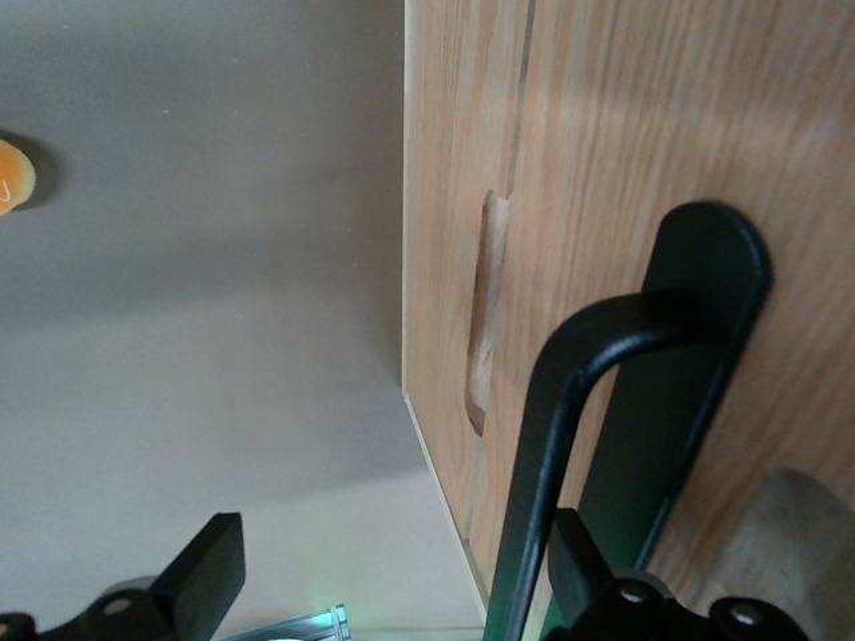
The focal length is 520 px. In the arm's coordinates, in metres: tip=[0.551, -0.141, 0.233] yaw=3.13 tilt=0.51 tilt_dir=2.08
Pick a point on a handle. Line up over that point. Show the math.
Handle: pixel (628, 401)
Spot straight below the gripper: (316, 217)
Error right in the picture ≈ 0.062 m
Error up in the picture ≈ 0.042 m (measured parallel to the ground, though from here the point appears below the landing spot)
Picture right, in the arm's axes = (cos(yaw), sin(yaw)) = (cos(3.13), sin(3.13)) = (-1.000, 0.012)
Picture up, in the arm's axes = (-sin(yaw), cos(yaw)) = (-0.012, -1.000)
Move = error right · picture right + error up · picture up = 0.062 · (-1.000, 0.012) + 0.042 · (-0.012, -1.000) = (-0.063, -0.041) m
New position = tip + move = (0.551, -0.141) + (-0.063, -0.041) = (0.488, -0.182) m
Length of the move = √((-0.063)² + (-0.041)²) = 0.075 m
Lined up before moving (within 0.02 m)? 0.075 ≥ 0.02, so no
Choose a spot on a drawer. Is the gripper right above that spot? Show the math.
Drawer: pixel (628, 160)
Spot straight below the gripper: (316, 217)
Error right in the picture ≈ 0.068 m
Error up in the picture ≈ 0.096 m
Picture right, in the arm's axes = (cos(yaw), sin(yaw)) = (cos(3.13), sin(3.13)) = (-1.000, 0.012)
Picture up, in the arm's axes = (-sin(yaw), cos(yaw)) = (-0.012, -1.000)
Move = error right · picture right + error up · picture up = 0.068 · (-1.000, 0.012) + 0.096 · (-0.012, -1.000) = (-0.069, -0.095) m
New position = tip + move = (0.551, -0.141) + (-0.069, -0.095) = (0.482, -0.236) m
Length of the move = √((-0.069)² + (-0.095)²) = 0.117 m
Lined up (within 0.02 m)? 0.117 ≥ 0.02, so no
